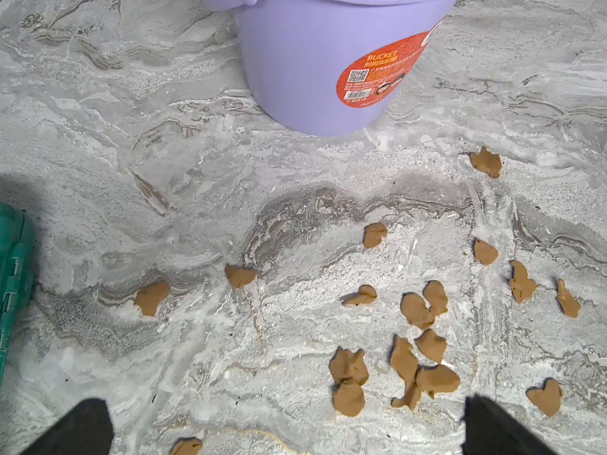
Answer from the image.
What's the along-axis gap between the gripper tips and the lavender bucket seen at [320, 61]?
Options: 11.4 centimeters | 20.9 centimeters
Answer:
20.9 centimeters
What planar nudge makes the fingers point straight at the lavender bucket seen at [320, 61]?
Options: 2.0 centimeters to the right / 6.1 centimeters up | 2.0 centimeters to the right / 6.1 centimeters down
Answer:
2.0 centimeters to the right / 6.1 centimeters up
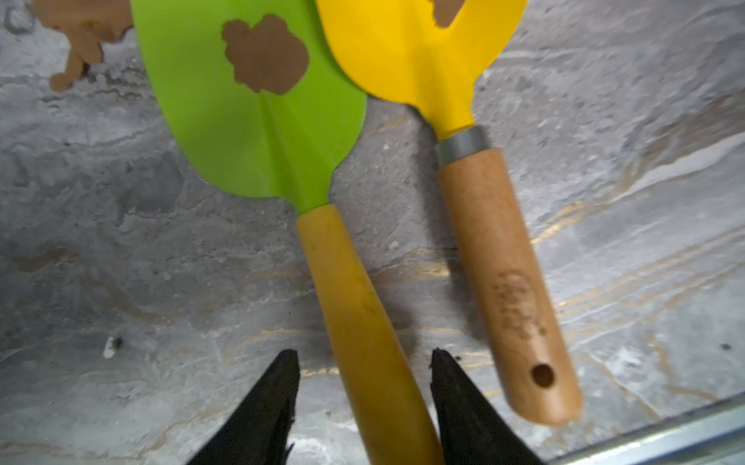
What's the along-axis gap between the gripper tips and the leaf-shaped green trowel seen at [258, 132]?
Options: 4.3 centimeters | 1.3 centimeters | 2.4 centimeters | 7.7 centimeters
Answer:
4.3 centimeters
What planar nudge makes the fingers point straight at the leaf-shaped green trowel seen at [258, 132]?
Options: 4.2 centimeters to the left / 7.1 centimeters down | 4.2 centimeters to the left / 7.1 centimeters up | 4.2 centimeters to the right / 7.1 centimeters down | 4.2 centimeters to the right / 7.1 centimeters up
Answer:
4.2 centimeters to the left / 7.1 centimeters up
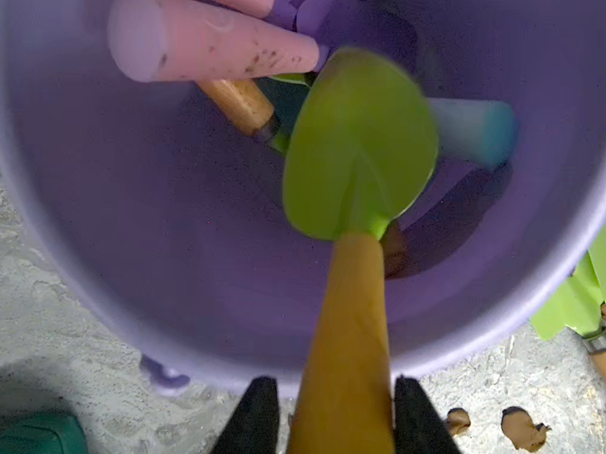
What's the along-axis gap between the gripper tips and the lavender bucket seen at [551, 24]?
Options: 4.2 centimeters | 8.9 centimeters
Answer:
8.9 centimeters
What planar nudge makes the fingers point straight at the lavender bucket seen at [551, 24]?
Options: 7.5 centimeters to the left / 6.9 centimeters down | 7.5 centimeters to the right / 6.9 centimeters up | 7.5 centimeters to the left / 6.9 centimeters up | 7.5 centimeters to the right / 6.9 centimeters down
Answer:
7.5 centimeters to the right / 6.9 centimeters up
